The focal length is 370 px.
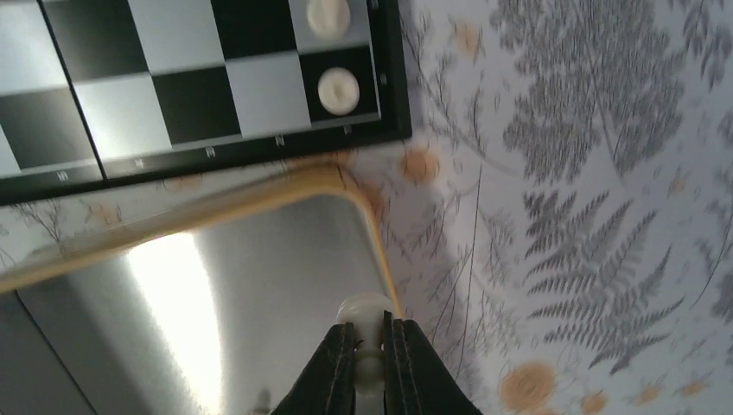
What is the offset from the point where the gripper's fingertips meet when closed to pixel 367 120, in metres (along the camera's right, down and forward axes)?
(-0.002, -0.076, 0.078)

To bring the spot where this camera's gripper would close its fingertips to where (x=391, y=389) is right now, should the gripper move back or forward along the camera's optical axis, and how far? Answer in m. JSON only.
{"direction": "back", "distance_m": 0.027}

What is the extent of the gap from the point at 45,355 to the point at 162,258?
8.5 cm

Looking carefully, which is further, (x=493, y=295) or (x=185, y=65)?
(x=493, y=295)

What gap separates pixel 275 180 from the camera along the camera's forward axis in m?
0.189

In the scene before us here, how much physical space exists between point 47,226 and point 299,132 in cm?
13.7

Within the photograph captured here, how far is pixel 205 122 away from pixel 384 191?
0.094 meters

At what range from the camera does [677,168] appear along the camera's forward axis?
8.65 inches

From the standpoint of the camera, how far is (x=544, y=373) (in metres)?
0.250

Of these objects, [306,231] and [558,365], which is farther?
[558,365]

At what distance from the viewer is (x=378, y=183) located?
0.654ft

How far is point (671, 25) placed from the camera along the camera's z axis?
0.641ft

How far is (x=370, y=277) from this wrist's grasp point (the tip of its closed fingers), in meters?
0.116

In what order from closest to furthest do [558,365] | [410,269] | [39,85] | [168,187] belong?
1. [39,85]
2. [168,187]
3. [410,269]
4. [558,365]

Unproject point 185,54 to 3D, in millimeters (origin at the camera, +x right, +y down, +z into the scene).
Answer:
(-77, -66, 156)

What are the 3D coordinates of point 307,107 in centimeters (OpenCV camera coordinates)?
(-2.8, -4.7, 16.8)

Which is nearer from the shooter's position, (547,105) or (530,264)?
(547,105)

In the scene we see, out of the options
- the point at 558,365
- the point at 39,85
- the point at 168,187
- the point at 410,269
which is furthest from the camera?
the point at 558,365

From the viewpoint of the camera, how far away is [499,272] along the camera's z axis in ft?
0.735

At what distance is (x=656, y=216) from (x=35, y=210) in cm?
34.5

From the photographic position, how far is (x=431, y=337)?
9.09 inches

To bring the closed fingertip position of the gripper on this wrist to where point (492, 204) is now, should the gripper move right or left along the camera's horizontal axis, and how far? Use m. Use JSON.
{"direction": "right", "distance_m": 0.069}

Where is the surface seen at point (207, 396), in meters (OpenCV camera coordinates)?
(-0.096, 0.111, 0.219)

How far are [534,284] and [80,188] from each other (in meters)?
0.248

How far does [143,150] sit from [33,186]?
0.167 feet

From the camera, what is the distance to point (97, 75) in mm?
154

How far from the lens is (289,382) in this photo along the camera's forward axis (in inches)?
8.81
